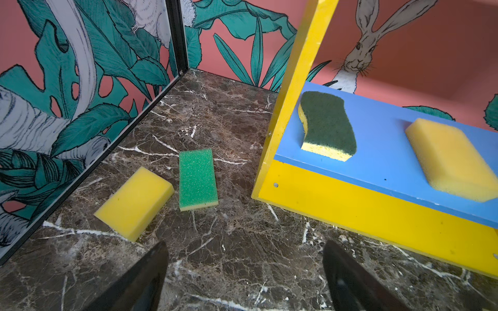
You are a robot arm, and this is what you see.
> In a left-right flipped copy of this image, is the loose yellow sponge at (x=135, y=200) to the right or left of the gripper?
right
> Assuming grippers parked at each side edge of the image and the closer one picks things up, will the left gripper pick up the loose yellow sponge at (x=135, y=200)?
yes
